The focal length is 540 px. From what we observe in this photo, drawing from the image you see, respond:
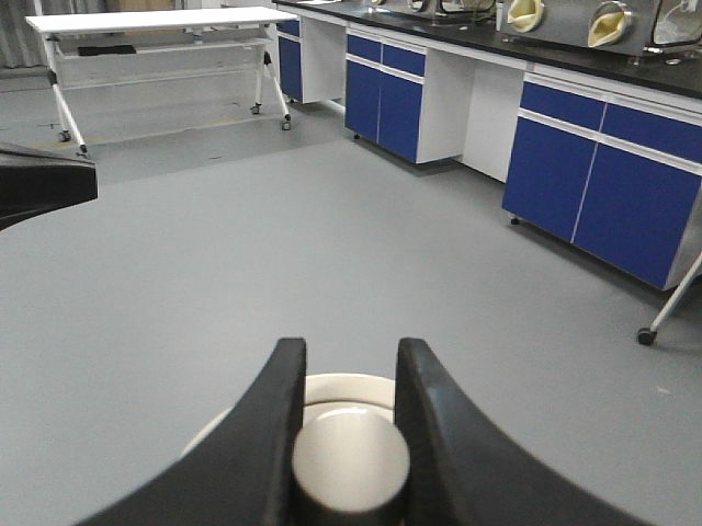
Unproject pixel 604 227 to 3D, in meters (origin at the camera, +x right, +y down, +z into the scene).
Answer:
(0.950, -0.064, 2.055)

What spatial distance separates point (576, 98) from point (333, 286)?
1137 millimetres

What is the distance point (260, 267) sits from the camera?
83.97 inches

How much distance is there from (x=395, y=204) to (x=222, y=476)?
2655mm

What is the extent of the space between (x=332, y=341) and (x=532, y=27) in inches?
60.93

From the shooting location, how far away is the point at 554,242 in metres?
2.376

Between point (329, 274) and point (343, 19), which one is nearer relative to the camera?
point (329, 274)

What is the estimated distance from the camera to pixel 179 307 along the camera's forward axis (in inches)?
74.56

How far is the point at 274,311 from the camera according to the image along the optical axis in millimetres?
1878

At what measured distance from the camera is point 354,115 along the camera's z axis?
340.0 centimetres

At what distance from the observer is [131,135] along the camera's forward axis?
11.661 ft

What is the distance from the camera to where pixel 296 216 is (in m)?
2.557

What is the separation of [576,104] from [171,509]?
221.3 cm

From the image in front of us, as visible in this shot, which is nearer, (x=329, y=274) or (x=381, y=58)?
(x=329, y=274)

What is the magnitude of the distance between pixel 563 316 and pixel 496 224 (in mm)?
728

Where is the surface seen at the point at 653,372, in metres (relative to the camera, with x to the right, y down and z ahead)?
(0.904, 0.384, 1.645)

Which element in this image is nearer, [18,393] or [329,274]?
[18,393]

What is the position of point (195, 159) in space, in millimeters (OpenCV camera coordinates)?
(-920, -503, 3217)

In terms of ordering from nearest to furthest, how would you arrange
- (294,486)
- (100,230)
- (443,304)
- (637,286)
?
(294,486), (443,304), (637,286), (100,230)

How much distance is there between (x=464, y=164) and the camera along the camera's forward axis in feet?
10.489

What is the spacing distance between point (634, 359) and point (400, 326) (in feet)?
2.376

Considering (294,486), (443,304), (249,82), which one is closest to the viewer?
(294,486)

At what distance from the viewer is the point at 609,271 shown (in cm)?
216.7
